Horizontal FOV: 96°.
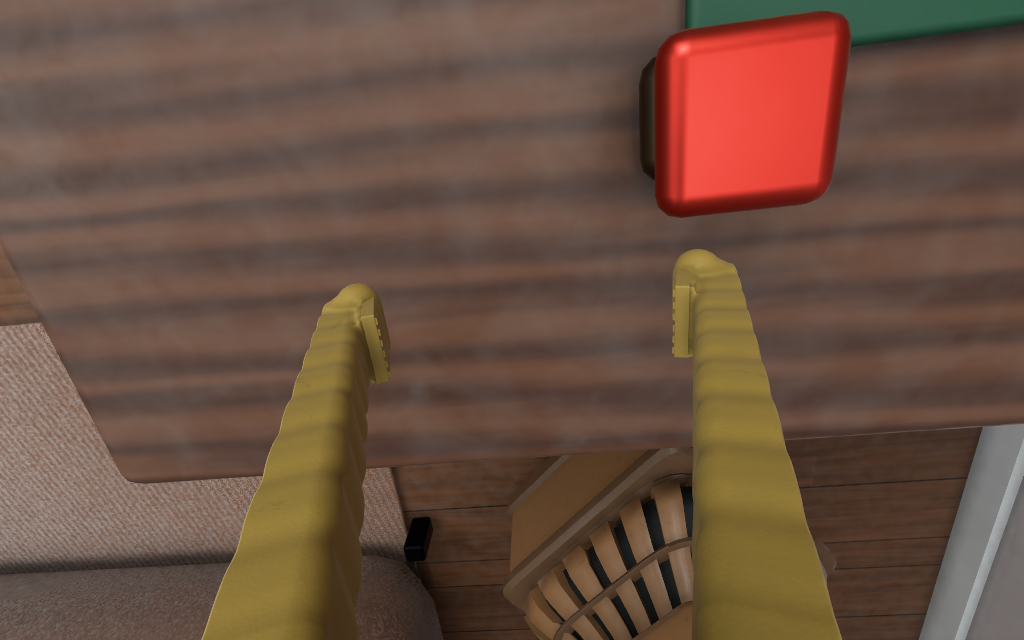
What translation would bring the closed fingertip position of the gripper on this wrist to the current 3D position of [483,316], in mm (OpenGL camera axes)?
(-28, -5, -103)

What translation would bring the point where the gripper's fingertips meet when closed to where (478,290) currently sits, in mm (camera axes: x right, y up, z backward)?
(-31, 13, -96)

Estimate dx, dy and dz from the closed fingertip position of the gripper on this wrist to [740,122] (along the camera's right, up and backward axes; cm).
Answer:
(9.1, 7.7, 3.5)

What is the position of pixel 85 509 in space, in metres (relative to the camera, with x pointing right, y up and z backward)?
(-1.341, -0.596, -1.454)

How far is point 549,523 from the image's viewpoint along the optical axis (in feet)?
3.58

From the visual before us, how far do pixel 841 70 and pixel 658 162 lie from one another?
7.8cm

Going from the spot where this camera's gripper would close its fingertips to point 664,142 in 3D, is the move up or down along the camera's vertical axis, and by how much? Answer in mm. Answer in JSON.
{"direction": "up", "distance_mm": 72}

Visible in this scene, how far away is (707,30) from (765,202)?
0.255 ft

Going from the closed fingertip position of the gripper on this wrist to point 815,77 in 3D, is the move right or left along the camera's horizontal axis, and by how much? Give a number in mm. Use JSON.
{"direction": "right", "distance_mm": 118}

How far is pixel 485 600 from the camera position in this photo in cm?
155.6

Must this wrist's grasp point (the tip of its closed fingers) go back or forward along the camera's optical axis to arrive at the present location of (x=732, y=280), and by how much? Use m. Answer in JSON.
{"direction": "back", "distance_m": 0.044}

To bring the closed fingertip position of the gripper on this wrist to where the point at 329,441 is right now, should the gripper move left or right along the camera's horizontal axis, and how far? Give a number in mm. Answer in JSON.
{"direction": "left", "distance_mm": 52}

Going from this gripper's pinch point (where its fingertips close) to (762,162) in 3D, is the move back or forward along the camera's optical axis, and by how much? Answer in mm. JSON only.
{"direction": "back", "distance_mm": 29}

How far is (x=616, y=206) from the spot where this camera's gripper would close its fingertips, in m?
0.12

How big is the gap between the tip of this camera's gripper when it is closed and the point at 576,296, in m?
0.10

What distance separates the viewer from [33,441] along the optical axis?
1363 millimetres

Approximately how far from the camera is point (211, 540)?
1.48m

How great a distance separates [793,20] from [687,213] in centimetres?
8.4

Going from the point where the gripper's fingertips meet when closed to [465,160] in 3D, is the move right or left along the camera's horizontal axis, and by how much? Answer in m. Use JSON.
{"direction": "left", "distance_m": 0.037}

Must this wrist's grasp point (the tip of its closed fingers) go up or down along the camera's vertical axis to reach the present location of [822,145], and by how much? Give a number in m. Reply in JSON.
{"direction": "up", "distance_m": 0.068}
